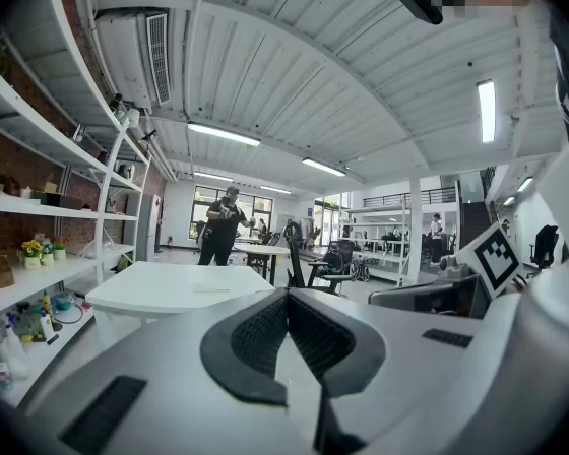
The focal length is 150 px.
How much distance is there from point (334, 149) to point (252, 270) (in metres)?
3.089

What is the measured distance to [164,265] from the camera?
84.1 centimetres

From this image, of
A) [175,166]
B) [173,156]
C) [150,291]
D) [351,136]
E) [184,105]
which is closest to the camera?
[150,291]

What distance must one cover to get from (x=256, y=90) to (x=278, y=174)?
9.832ft

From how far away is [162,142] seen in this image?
112.23 inches

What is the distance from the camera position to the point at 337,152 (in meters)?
3.115

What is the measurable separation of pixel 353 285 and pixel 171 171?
5797 mm

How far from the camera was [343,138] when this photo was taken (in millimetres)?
2568

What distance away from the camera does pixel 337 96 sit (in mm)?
1626

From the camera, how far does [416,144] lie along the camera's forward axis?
2.049 metres

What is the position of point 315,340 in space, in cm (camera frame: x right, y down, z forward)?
(1.9, 6.9, 8.1)

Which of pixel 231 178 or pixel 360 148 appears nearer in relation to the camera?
pixel 360 148

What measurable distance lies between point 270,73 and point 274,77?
8.1cm

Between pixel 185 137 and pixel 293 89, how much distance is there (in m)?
2.634

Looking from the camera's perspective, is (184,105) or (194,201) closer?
(184,105)

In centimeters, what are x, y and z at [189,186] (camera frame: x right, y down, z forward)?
(-343.6, -144.2, 486.8)

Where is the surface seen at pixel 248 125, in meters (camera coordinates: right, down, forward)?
(-0.672, -1.884, 2.434)

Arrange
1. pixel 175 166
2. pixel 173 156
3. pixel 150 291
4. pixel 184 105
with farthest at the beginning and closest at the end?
1. pixel 175 166
2. pixel 173 156
3. pixel 184 105
4. pixel 150 291

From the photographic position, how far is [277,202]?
5.241 m

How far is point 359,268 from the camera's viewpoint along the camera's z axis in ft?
11.038

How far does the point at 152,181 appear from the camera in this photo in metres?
3.458

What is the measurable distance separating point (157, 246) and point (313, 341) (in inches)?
214.36
